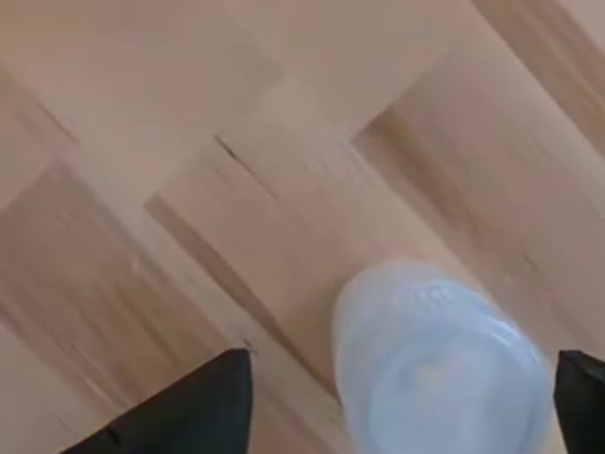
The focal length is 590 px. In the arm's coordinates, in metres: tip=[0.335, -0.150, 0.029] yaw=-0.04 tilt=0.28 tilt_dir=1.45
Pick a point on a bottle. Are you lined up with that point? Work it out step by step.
Bottle: pixel (441, 369)
Going straight down, the gripper lands at: (410, 372)
Gap right in the picture: about 0.002 m
Gap up in the picture: about 0.007 m
Picture right, in the arm's axes = (cos(yaw), sin(yaw)) = (cos(-0.04), sin(-0.04)) = (0.999, -0.040)
Picture up, in the arm's axes = (-sin(yaw), cos(yaw)) = (0.040, 0.999)
Move = gap right * picture right + gap up * picture up = 0.002 * (0.999, -0.040) + 0.007 * (0.040, 0.999) = (0.002, 0.007) m
Goal = tip + move = (0.335, -0.150) + (0.002, 0.007) = (0.337, -0.143) m
Distance to move = sqrt(0.002^2 + 0.007^2) = 0.007 m
Lined up (within 0.02 m)? 0.007 < 0.02, so yes
